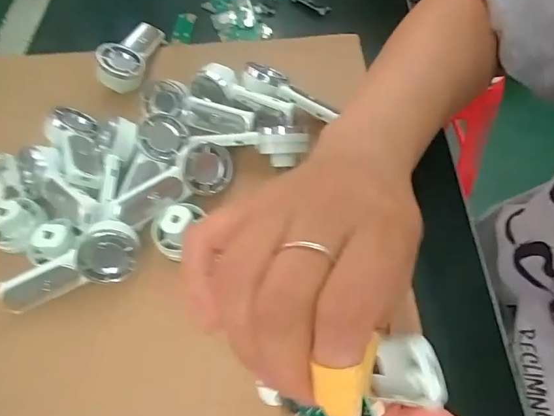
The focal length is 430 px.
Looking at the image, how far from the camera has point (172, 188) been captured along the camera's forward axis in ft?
1.080

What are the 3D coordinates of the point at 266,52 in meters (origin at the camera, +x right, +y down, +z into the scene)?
(-0.010, -0.156, 0.430)

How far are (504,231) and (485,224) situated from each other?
2.82 inches

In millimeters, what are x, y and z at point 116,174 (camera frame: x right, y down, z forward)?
(-121, -25, 325)

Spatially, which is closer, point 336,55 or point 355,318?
point 355,318

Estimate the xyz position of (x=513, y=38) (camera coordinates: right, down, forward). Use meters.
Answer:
(0.152, -0.108, 0.271)

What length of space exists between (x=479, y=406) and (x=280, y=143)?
0.216m

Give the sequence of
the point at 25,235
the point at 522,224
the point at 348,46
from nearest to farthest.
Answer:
the point at 522,224 < the point at 25,235 < the point at 348,46

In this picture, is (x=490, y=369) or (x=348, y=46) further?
(x=348, y=46)

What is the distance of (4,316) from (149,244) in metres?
0.104

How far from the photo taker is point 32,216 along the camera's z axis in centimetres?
32.3

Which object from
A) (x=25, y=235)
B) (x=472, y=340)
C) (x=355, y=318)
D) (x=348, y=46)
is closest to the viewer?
(x=355, y=318)

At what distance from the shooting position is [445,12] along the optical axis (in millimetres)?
292

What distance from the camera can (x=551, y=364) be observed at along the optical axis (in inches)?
9.74

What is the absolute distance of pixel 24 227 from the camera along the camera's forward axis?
0.314m

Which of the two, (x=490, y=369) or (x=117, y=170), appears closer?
(x=490, y=369)

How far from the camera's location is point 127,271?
0.971 ft

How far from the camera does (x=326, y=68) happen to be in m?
0.424

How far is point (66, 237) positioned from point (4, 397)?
103mm

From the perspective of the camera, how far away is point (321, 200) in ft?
0.489

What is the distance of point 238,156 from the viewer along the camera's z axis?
1.130ft

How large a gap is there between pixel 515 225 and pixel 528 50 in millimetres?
112
